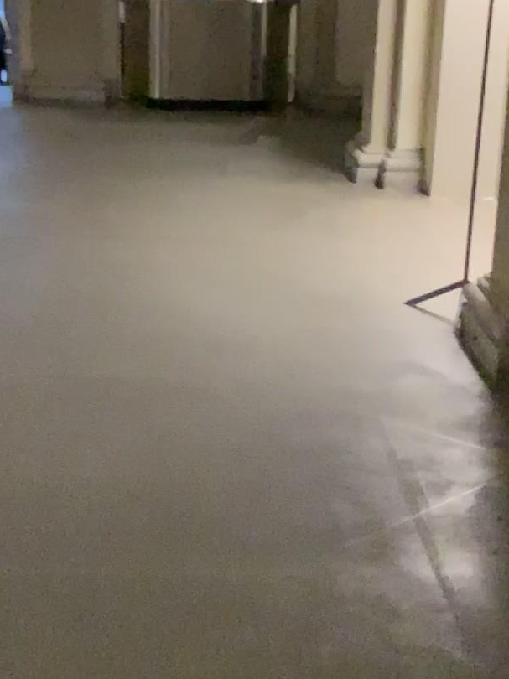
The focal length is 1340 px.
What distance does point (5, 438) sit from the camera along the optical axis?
4.21 metres

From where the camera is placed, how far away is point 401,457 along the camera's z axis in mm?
4171

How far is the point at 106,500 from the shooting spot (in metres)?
3.79

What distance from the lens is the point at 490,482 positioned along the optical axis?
13.1 feet

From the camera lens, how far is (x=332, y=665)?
2971 millimetres

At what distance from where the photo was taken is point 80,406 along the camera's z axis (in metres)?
4.49
